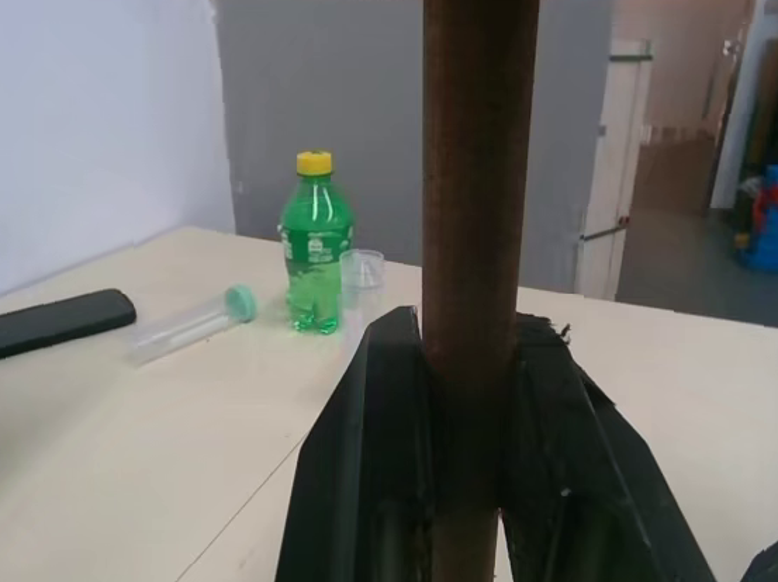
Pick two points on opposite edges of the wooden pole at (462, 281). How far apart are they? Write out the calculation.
True size ≈ 1.2 cm
Opposite edges: (422, 281), (517, 282)
Apparent size = sqrt((517 - 422)^2 + (282 - 281)^2) = 95 px
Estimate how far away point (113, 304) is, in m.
0.54
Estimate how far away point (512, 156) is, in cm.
6.6
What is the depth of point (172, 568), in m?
0.28
